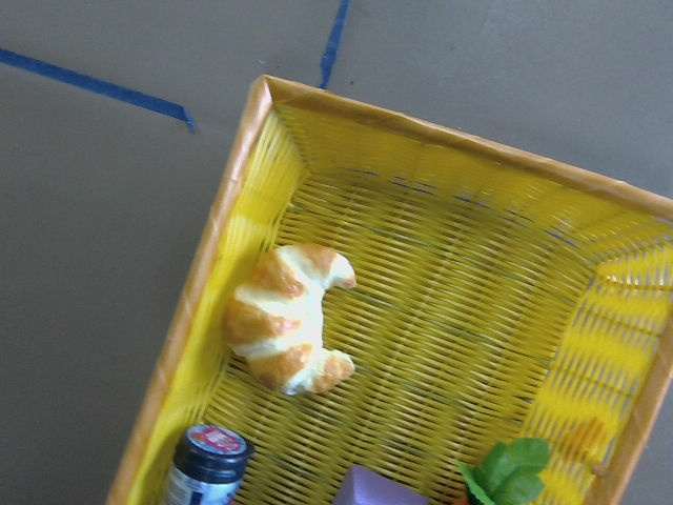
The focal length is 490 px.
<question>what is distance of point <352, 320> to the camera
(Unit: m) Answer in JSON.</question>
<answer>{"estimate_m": 0.342}</answer>
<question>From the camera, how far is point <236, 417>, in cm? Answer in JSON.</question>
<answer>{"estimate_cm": 34.8}</answer>
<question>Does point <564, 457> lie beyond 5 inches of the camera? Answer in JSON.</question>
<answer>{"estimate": true}</answer>
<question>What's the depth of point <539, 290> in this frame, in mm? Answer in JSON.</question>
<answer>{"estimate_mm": 336}</answer>
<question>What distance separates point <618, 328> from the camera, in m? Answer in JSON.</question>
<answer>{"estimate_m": 0.307}</answer>
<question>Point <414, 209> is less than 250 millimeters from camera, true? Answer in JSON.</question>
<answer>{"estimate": false}</answer>
